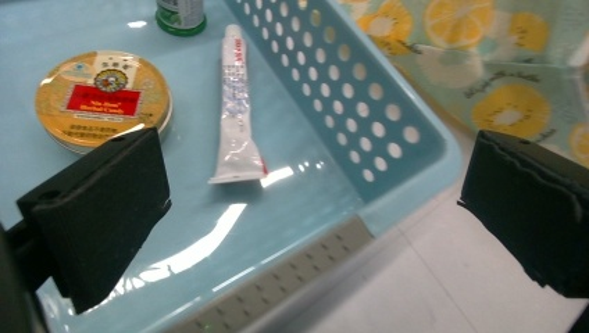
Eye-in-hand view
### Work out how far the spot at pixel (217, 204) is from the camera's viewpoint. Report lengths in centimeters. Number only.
18.5

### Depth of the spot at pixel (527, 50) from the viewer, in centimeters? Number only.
19.5

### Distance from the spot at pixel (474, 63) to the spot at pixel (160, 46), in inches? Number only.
9.1

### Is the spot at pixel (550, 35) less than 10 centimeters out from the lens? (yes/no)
no

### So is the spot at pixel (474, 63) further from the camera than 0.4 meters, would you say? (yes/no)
no

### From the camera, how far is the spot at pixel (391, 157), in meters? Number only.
0.167

